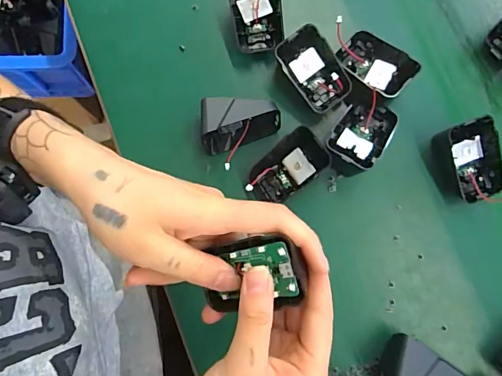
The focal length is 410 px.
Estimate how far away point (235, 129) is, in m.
0.35
